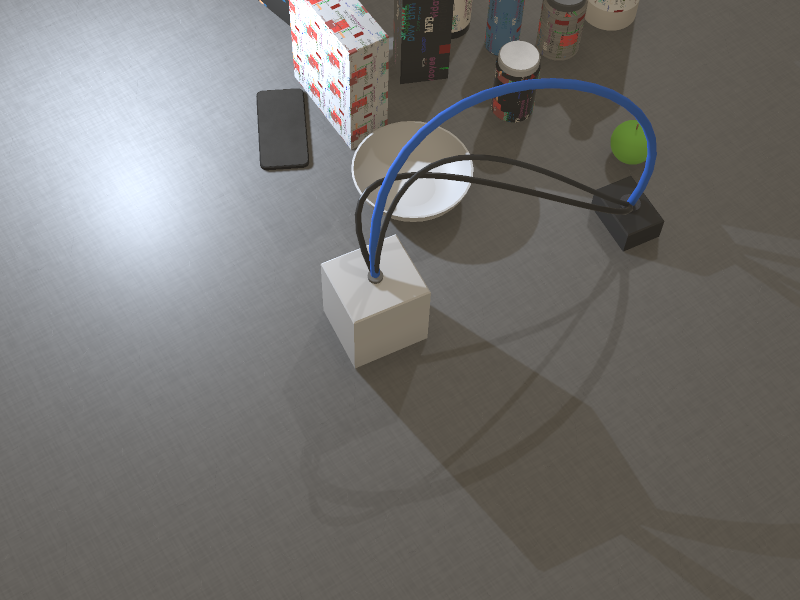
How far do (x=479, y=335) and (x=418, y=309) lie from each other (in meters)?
0.12

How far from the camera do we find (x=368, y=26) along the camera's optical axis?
66.04 inches

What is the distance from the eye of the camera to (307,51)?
5.874ft

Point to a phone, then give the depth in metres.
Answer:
[282, 129], 1.830 metres

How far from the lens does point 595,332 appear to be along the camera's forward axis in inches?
65.62

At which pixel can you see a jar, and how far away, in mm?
(515, 69), 1759 mm

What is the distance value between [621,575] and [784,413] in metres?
0.32

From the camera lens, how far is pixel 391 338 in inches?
63.30

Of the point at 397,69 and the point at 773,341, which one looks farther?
the point at 397,69

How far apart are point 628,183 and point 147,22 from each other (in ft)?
2.61

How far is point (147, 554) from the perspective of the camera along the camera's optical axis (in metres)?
1.49

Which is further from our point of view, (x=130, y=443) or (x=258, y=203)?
(x=258, y=203)

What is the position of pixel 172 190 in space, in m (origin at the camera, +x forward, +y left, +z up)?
(1.777, 0.326, 0.157)

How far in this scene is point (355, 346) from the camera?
1580 millimetres

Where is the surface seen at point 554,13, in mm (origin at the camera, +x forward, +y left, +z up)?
(1838, -229, 425)

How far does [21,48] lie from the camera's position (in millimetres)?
1915

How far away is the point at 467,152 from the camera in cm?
176.4

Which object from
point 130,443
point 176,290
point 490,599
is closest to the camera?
point 490,599

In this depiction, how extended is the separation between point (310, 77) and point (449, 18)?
0.729 feet
